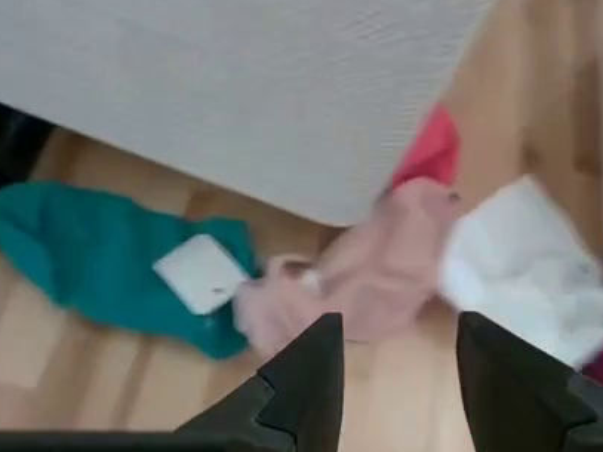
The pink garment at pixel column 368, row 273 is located 178 millimetres from the end effector's fingertips.
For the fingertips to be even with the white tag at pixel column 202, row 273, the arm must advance 155 millimetres.
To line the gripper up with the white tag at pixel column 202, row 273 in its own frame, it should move 95 millimetres to the left and 50 millimetres down.
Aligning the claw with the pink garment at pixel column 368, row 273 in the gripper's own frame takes 1 millimetre to the left and 56 millimetres down.
